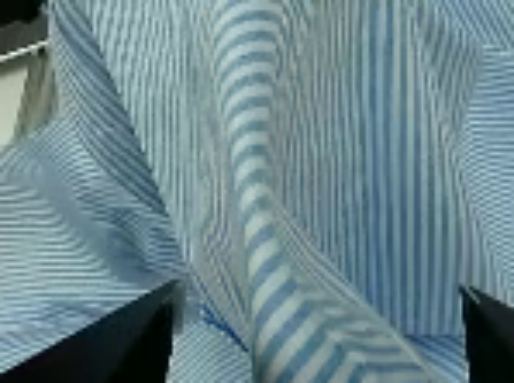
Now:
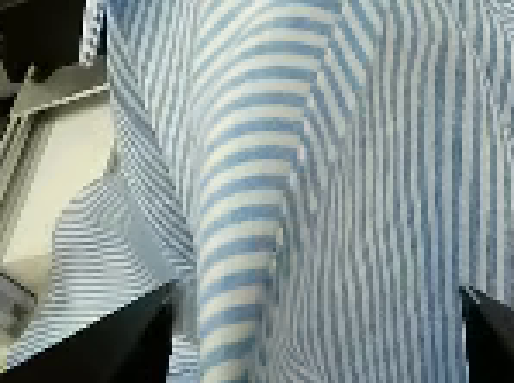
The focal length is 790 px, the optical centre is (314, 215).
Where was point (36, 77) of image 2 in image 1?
out of view
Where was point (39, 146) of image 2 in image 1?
out of view
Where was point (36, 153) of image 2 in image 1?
out of view
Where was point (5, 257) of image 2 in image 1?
out of view
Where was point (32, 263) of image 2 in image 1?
out of view
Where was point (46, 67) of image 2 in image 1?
out of view
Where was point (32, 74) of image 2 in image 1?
out of view
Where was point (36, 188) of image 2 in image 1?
out of view
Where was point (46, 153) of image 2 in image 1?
out of view
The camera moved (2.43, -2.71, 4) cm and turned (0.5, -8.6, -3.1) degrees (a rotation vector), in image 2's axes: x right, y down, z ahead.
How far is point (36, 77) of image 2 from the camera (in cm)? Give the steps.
In image 1: out of view, so can't triangulate
Depth by eye ~ 74.4 cm
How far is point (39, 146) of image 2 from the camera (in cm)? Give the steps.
In image 1: out of view, so can't triangulate
Depth by eye ~ 68.3 cm
